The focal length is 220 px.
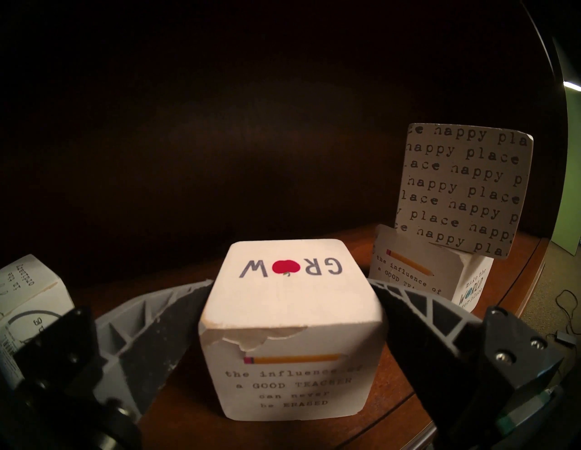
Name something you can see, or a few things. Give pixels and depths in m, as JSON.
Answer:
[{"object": "GROW cube", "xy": [292, 326], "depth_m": 0.077}]

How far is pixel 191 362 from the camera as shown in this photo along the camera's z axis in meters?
0.139

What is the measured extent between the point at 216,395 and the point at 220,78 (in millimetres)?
320

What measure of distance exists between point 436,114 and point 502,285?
0.425 meters

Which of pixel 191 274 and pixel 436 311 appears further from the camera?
pixel 191 274

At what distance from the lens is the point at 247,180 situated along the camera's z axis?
31.5 centimetres

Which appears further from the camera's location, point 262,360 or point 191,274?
point 191,274

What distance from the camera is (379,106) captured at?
38.0cm

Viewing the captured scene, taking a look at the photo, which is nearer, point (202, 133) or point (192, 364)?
point (192, 364)

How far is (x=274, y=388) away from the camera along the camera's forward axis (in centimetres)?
9.3

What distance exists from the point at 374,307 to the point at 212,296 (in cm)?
6.5

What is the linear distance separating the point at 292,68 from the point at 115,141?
0.817 ft

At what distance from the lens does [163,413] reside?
0.102 meters

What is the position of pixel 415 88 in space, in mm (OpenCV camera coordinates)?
(258, -276, 405)

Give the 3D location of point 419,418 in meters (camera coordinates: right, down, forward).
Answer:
(0.072, 0.107, 0.096)

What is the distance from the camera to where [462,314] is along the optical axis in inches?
2.51

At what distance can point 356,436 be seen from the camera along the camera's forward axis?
0.093 m

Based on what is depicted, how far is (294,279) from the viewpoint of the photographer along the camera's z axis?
0.099 m
